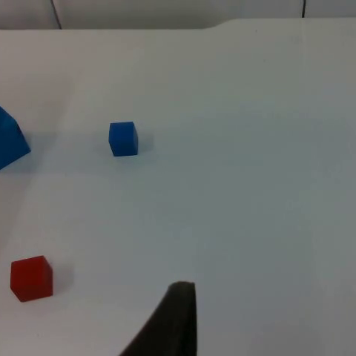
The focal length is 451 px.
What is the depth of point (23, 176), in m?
0.532
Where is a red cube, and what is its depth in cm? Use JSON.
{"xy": [31, 277], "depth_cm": 41.2}
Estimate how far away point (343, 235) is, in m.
0.465
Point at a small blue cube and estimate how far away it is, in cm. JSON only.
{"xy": [122, 138], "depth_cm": 52.5}
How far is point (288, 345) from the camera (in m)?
0.394
